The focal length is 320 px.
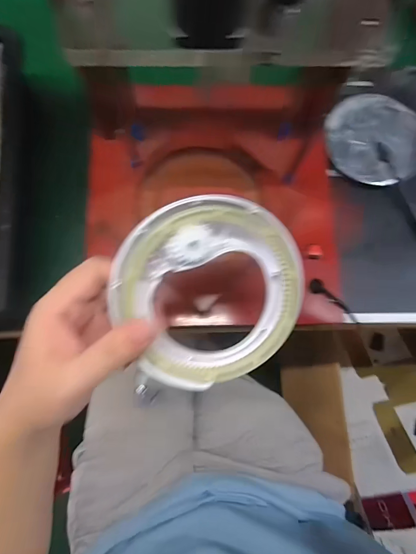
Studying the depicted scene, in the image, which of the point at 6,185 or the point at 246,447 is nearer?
the point at 6,185

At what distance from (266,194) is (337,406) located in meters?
0.639

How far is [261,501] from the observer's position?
1.337ft

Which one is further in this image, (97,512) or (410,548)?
(410,548)

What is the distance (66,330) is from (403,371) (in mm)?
940

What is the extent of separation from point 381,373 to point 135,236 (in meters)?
0.917

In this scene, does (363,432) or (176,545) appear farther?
(363,432)

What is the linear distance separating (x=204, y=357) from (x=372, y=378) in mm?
833

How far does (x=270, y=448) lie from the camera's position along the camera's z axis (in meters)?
0.485

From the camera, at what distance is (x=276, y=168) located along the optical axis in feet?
1.150

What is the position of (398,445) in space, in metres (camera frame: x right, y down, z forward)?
(0.456, 0.405, 0.757)

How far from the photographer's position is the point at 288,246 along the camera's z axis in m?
0.228

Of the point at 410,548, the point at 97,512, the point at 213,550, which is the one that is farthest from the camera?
the point at 410,548

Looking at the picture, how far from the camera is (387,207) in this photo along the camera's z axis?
1.431ft

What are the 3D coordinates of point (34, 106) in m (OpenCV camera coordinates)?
(-0.230, -0.226, 0.432)

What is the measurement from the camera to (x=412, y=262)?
17.01 inches

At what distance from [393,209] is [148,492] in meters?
0.505

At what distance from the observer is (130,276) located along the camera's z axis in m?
0.213

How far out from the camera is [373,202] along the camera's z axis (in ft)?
1.448

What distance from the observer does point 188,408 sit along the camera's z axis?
50.4 centimetres

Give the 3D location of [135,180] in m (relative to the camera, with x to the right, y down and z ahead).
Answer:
(-0.080, -0.105, 0.352)

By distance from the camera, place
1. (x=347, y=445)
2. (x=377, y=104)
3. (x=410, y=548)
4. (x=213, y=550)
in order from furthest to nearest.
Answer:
1. (x=347, y=445)
2. (x=410, y=548)
3. (x=377, y=104)
4. (x=213, y=550)

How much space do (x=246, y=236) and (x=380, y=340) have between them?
874 millimetres
